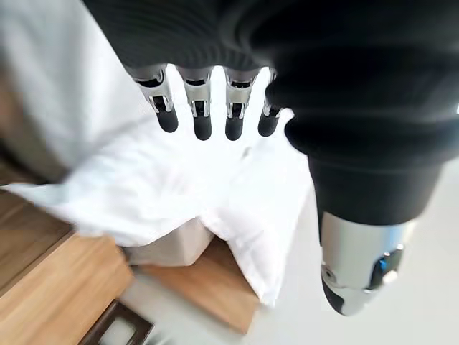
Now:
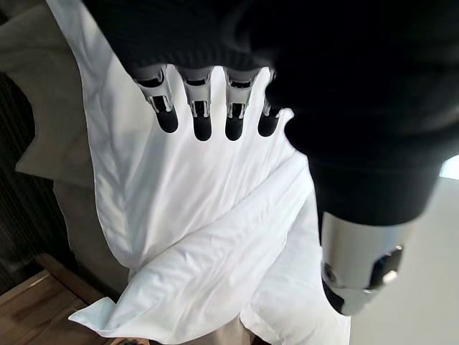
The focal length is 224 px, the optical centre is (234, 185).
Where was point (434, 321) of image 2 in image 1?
hidden
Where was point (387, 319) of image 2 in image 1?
hidden
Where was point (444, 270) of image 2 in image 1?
hidden
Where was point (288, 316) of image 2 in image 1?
[244, 217]
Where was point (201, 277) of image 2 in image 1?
[158, 176]
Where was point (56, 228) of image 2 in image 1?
out of view
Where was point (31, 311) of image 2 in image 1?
out of view
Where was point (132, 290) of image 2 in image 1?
[77, 183]
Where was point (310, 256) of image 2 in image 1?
[271, 168]
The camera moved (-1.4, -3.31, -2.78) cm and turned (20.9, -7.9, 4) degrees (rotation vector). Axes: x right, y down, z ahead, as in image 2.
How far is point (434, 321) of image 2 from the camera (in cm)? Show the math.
Match in image 1: hidden, so can't triangulate
Depth ≈ 82.2 cm
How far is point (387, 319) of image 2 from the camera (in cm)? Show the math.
Match in image 1: hidden, so can't triangulate
Depth ≈ 84.8 cm
